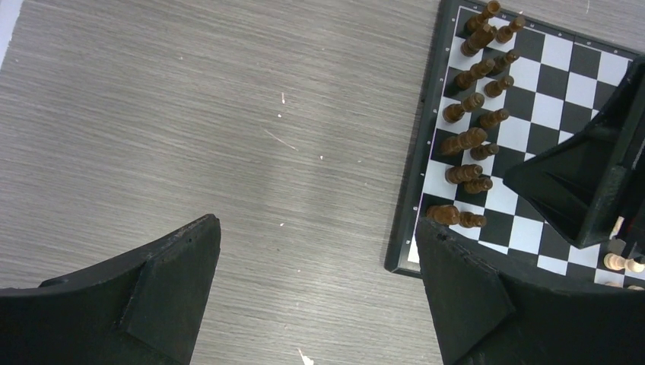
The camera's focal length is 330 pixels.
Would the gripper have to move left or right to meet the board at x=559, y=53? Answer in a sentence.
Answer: To reach the board at x=559, y=53, the hand has to go right.
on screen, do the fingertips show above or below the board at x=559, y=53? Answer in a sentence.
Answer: In the image, the fingertips are below the board at x=559, y=53.
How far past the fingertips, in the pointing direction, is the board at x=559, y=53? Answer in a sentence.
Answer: Along the gripper's pointing direction, the board at x=559, y=53 lies ahead of the fingertips by 234 mm.
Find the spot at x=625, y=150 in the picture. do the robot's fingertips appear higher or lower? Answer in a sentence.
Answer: The robot's fingertips are lower in the picture.
